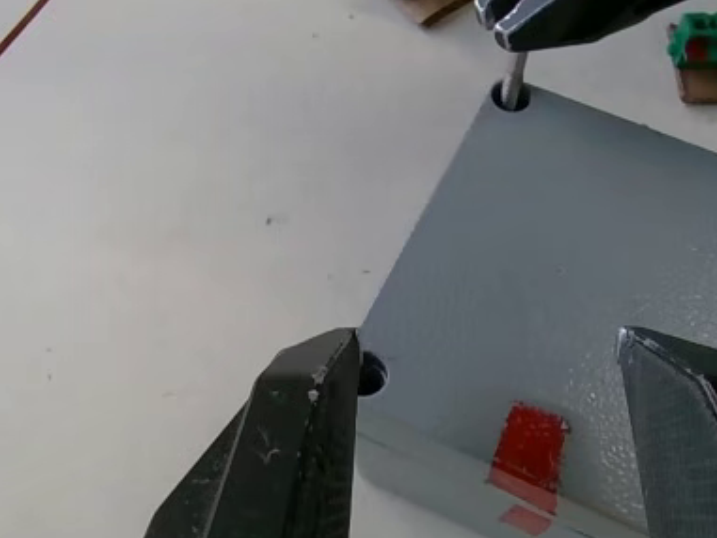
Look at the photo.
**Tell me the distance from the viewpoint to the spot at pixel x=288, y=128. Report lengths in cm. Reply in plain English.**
Roughly 20.9 centimeters.

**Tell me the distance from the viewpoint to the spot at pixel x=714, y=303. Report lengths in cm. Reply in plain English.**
Roughly 11.8 centimeters.

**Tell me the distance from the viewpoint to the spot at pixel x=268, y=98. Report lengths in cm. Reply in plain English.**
Roughly 21.5 centimeters.

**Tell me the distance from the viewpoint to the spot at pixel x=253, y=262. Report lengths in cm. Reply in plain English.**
Roughly 18.9 centimeters.

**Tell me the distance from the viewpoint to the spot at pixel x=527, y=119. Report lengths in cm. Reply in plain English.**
Roughly 13.4 centimeters.

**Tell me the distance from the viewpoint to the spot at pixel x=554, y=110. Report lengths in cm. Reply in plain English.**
Roughly 13.4 centimeters.

